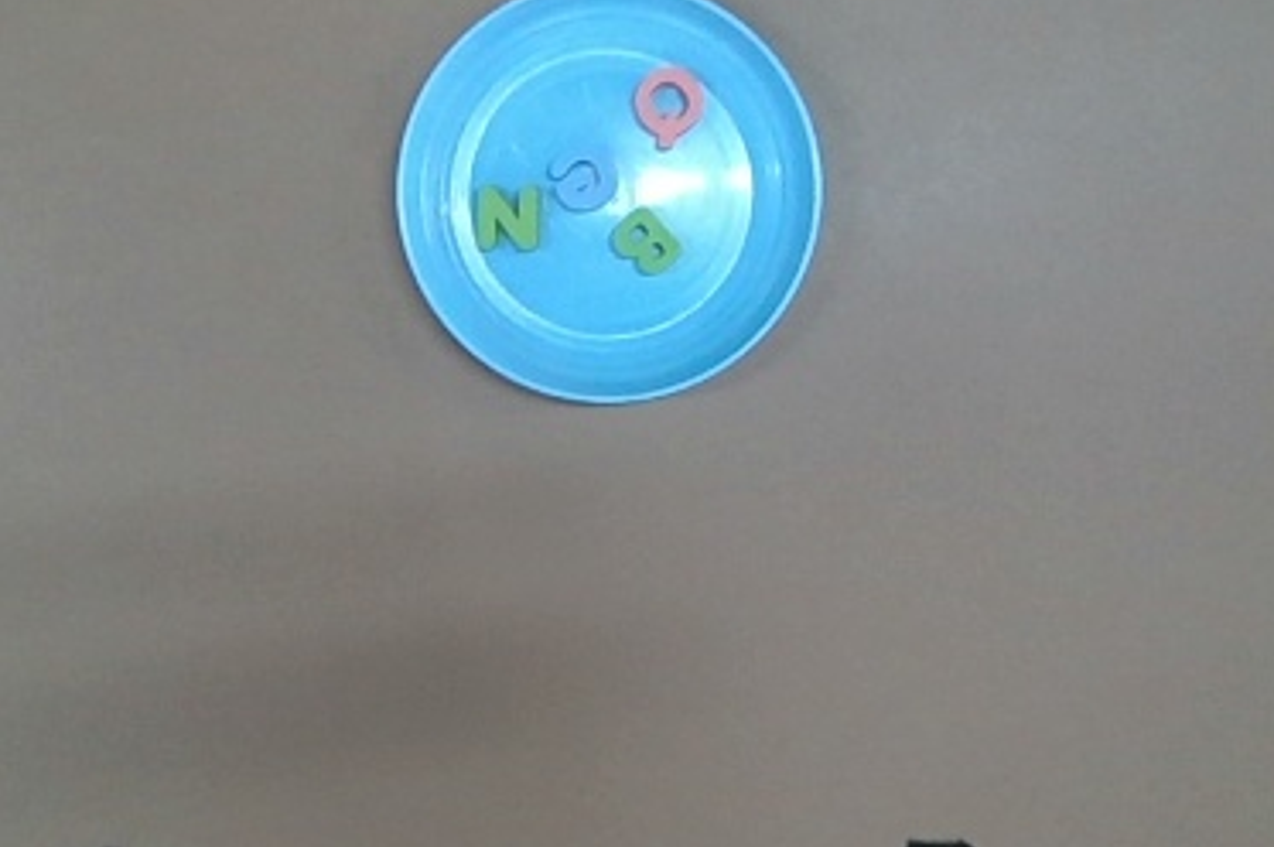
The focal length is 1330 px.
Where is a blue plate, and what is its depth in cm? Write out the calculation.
Position in the image: (613, 162)
Endpoints: (460, 41), (757, 338)
Span in pixels = √((757 - 460)² + (338 - 41)²) = 420 px
True span ≈ 19.6 cm
Distance from the camera = focal length · true span / span in pixels = 1330 · 19.6 / 420 = 62.1 cm
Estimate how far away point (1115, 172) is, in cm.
63.0
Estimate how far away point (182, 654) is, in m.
0.66
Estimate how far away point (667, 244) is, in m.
0.63
